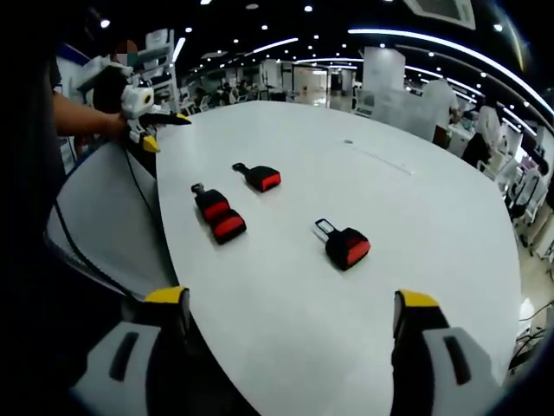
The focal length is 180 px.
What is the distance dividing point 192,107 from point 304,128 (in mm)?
5513

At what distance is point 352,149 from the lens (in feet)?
1.775

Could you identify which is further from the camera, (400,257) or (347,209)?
(347,209)

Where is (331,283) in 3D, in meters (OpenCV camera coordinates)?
(0.061, 0.088, 0.209)

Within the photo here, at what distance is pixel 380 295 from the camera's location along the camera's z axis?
0.188 meters

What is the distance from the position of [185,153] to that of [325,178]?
1.669ft

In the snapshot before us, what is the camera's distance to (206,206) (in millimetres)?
281

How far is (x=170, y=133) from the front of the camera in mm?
924

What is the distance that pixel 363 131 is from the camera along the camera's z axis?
29.07 inches

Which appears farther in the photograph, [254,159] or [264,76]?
[264,76]

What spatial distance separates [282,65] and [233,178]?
20.534 ft

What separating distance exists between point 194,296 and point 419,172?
24.42 inches

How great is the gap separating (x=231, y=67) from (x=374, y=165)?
6.942 m

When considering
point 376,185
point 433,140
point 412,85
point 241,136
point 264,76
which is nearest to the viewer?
point 376,185

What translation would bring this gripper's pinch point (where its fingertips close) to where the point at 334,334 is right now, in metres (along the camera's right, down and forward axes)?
(0.052, 0.069, 0.035)

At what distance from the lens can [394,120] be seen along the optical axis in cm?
90.7

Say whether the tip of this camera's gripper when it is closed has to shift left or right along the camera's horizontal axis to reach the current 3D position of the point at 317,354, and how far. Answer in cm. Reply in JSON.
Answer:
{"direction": "right", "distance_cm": 3.1}

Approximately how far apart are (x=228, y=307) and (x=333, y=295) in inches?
4.97

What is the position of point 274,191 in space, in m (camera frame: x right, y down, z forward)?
(-0.016, -0.040, 0.361)

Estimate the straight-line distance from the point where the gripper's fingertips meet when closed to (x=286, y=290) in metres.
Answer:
0.086

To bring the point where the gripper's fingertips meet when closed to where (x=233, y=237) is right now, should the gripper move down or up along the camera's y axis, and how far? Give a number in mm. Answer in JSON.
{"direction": "up", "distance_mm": 25}

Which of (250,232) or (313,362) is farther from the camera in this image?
(250,232)

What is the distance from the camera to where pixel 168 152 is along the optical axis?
0.637 m

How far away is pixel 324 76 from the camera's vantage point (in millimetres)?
4574

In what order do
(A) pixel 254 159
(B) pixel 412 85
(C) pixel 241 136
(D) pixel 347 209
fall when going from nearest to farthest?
(D) pixel 347 209
(A) pixel 254 159
(C) pixel 241 136
(B) pixel 412 85

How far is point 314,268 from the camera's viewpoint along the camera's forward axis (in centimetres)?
22.9

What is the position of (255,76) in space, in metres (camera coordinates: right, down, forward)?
(-0.952, -4.761, 5.103)
